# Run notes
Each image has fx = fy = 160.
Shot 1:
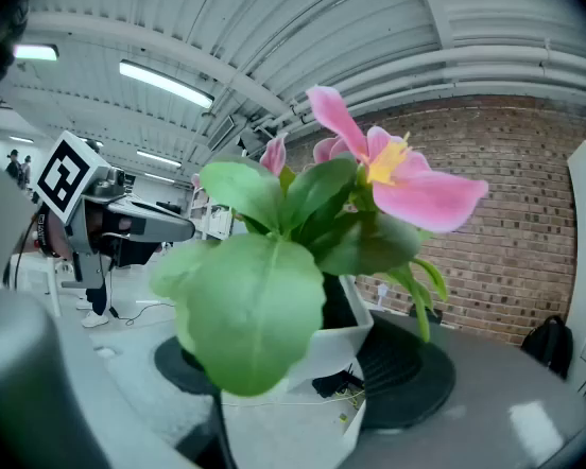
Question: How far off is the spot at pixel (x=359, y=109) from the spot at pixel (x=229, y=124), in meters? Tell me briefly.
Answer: Somewhere around 1.8 metres.

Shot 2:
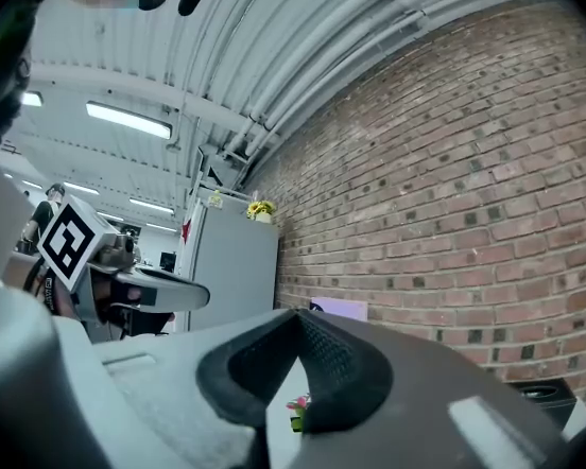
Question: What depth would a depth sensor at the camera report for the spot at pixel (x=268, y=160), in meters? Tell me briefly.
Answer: Around 1.9 metres.

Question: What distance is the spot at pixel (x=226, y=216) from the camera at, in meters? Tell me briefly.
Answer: Looks like 0.9 metres.

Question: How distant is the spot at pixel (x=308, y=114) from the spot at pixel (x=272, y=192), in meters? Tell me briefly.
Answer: Best guess: 0.8 metres.

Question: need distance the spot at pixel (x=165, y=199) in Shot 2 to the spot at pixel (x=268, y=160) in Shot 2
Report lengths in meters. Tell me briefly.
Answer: Straight line: 3.7 metres.

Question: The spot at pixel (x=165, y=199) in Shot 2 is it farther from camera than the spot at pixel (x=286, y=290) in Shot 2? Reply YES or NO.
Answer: YES.

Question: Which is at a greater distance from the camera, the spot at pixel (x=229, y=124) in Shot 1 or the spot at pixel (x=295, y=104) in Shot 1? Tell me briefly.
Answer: the spot at pixel (x=229, y=124) in Shot 1

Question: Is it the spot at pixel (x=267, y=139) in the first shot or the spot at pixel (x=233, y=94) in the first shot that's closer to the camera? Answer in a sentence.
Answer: The nearer one is the spot at pixel (x=233, y=94) in the first shot.

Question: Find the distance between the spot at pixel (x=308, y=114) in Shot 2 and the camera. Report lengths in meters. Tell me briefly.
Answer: 1.3 metres.

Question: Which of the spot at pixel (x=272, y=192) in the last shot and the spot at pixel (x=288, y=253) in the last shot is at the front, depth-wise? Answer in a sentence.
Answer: Pretty sure it's the spot at pixel (x=288, y=253) in the last shot.

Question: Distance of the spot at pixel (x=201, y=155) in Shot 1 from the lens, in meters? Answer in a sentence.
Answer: Its depth is about 3.6 metres.

